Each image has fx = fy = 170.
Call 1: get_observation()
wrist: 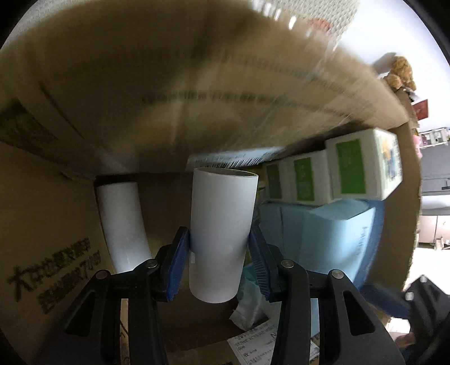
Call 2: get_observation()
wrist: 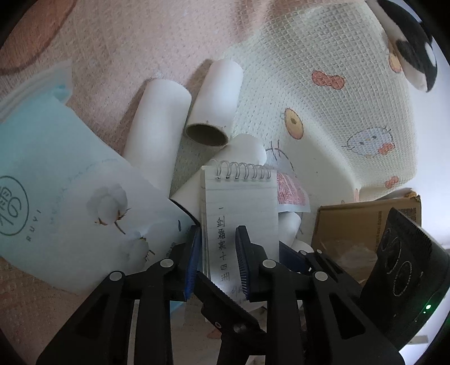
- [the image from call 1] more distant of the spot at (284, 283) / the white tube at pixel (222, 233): The white tube at pixel (222, 233).
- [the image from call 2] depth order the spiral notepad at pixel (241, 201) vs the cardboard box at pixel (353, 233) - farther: The cardboard box.
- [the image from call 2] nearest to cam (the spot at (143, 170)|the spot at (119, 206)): The spot at (119, 206).
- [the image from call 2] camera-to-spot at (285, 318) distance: 4.5 centimetres.
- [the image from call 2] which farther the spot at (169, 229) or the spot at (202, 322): The spot at (202, 322).
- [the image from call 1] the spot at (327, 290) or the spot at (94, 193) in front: The spot at (327, 290).
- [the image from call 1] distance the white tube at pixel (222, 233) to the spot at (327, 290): 6.7 centimetres.
